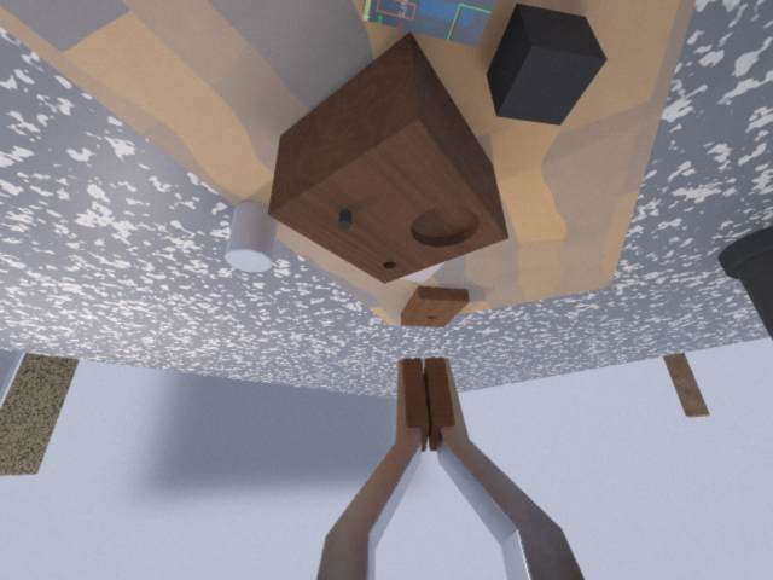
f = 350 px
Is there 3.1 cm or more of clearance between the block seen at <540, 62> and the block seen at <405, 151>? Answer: no
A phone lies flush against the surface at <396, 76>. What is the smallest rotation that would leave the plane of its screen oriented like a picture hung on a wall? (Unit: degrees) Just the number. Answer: 0
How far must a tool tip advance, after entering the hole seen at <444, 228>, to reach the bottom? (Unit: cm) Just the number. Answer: 0.8
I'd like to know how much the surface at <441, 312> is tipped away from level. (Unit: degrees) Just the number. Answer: 1
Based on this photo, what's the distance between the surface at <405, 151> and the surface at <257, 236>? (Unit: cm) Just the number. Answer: 15.3
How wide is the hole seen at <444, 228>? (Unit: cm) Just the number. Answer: 4.1
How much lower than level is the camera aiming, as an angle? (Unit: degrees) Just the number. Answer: 26
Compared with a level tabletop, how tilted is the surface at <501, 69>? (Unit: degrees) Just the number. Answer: 90
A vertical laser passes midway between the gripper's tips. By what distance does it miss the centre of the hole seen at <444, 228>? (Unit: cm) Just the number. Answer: 4.9
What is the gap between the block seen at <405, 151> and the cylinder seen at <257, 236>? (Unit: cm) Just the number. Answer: 6.2
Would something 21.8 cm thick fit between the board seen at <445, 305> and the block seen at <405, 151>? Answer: no
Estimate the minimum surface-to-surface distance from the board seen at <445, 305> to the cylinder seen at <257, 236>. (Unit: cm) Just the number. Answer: 18.5
